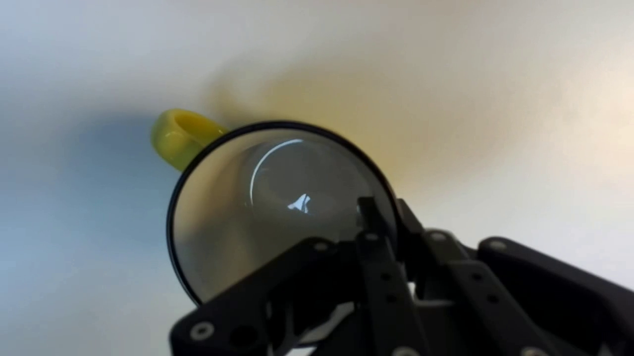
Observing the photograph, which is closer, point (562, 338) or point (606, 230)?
point (562, 338)

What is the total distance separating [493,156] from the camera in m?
0.22

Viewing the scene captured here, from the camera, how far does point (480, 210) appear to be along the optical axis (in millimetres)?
229

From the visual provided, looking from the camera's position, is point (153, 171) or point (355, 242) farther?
point (153, 171)

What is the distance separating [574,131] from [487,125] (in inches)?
1.99

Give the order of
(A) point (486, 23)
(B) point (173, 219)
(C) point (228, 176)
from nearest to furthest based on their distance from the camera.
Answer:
1. (B) point (173, 219)
2. (C) point (228, 176)
3. (A) point (486, 23)

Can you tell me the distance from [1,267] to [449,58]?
0.33 m

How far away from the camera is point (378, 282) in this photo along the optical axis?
9.6 cm

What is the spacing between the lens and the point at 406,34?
8.20 inches

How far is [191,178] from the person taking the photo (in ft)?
0.50

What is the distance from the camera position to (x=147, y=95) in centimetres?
22.4

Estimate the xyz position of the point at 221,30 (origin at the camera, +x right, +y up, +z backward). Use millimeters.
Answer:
(-57, 88, -213)

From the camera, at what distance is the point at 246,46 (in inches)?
8.44

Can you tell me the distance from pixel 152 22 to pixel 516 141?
0.23 metres

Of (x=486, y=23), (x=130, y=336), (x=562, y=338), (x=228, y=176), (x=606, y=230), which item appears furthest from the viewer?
(x=130, y=336)

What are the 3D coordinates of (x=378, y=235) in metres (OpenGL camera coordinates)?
(0.021, -0.020, -0.130)

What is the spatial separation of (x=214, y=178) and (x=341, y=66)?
10.1 centimetres

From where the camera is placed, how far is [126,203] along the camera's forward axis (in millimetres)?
241

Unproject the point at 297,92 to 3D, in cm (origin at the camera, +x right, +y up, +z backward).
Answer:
(-1.3, 5.3, -21.9)

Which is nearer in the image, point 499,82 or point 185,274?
point 185,274

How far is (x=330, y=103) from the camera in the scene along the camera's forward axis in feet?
0.72

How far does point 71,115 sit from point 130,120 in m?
0.04

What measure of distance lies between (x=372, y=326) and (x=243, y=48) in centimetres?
18.4
